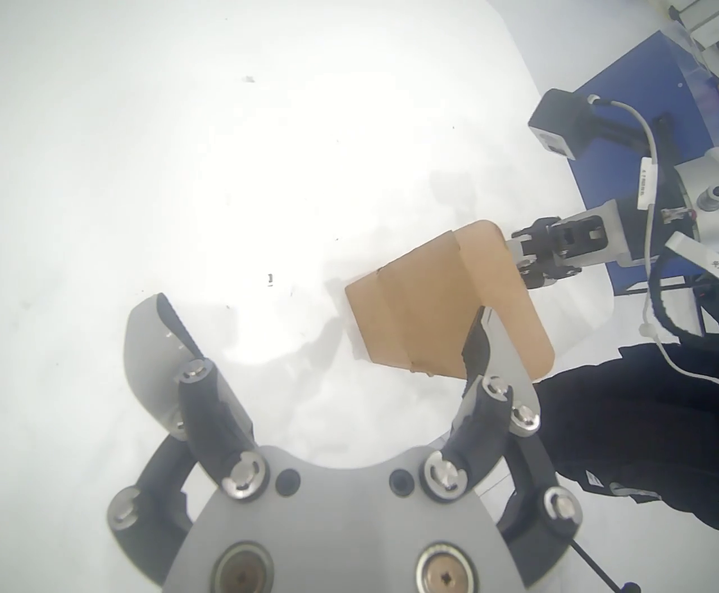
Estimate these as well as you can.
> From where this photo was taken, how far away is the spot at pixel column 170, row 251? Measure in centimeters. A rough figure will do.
about 22 cm
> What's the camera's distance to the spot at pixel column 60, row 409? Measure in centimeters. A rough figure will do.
about 18 cm
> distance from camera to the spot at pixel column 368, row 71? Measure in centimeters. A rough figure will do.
about 31 cm
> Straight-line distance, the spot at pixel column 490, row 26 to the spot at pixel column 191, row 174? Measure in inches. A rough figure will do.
about 21 in
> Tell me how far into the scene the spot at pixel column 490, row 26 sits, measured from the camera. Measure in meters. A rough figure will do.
about 0.41 m
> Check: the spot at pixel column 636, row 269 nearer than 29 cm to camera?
no
